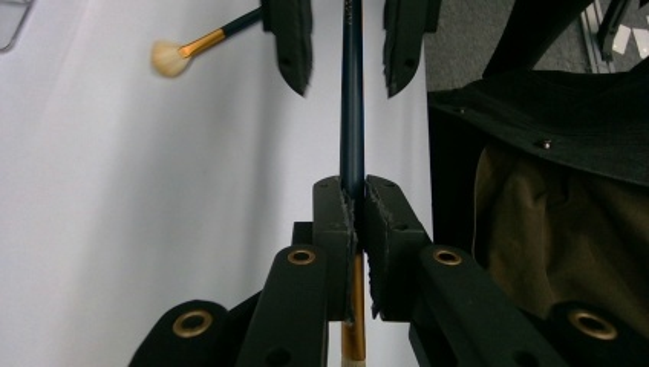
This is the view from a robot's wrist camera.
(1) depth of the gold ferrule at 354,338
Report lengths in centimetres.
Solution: The camera is 9 centimetres from the gold ferrule at 354,338.
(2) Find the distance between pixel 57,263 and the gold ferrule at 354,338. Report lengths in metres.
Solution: The distance is about 0.20 metres.
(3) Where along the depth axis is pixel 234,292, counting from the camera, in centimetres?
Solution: Its depth is about 20 centimetres.
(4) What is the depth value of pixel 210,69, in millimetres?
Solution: Around 242 millimetres.
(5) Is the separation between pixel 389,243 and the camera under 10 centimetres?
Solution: Yes
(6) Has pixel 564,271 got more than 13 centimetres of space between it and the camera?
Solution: Yes
